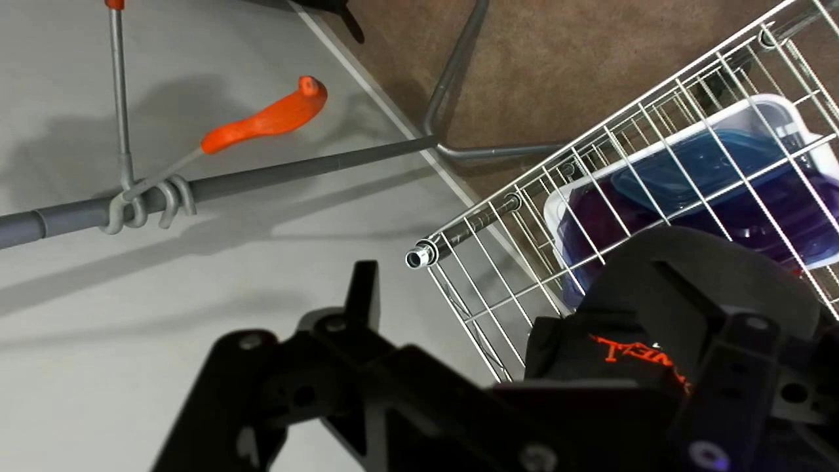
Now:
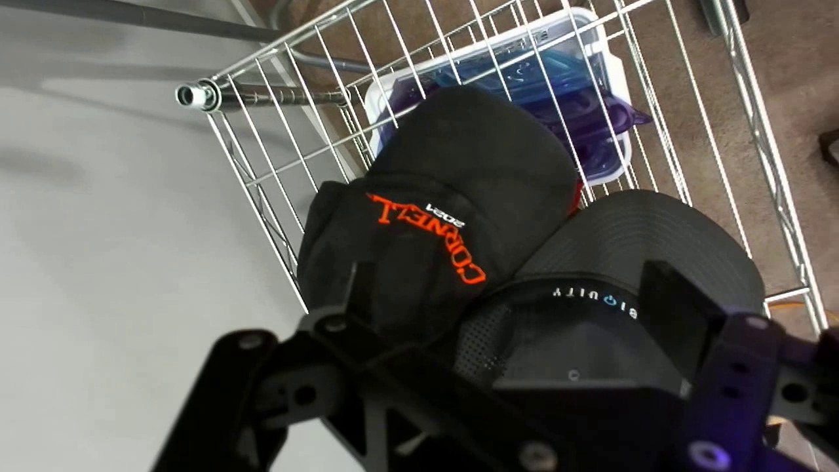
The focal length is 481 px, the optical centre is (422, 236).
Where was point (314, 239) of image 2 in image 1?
[538, 372]
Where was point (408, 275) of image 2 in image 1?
hidden
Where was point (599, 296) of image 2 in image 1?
out of view
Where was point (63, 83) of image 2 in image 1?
[286, 226]
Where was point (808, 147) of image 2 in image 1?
out of view
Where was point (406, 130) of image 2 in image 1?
[616, 269]
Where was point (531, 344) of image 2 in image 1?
out of view
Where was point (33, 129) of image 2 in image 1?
[273, 271]
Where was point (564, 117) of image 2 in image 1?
[765, 205]
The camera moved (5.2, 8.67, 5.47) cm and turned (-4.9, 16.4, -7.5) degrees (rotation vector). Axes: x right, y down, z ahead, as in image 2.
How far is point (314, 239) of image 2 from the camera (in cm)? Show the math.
Match in image 1: (538, 372)
Lens distortion: small
With the camera's turn undone = (538, 372) rotated by (4.9, -16.4, 7.5) degrees = (382, 330)
Shift in y = 330 - 239 = 91 px
Pixels from centre = 330 - 236 = 94 px
Depth = (focal length * move down - pixels from centre * move ahead) / shift = (481 * 8.67 - 94 * 5.47) / 91 = (4170.27 - 514.18) / 91 = 3656.09 / 91 = 40.2 cm
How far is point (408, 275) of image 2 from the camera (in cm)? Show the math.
Match in image 1: hidden, so can't triangulate
Estimated depth ≈ 40.5 cm
